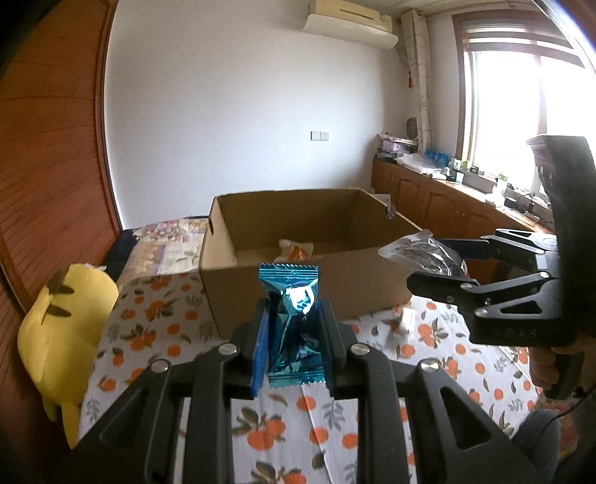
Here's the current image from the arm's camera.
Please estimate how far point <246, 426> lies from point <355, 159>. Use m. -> ~2.248 m.
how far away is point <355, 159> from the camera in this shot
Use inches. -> ~81.5 in.
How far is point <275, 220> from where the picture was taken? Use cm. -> ~45.3 cm.
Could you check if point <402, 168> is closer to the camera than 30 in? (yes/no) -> No.
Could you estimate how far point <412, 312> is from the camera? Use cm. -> ~31.6 cm.
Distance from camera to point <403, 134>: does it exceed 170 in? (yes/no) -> No.
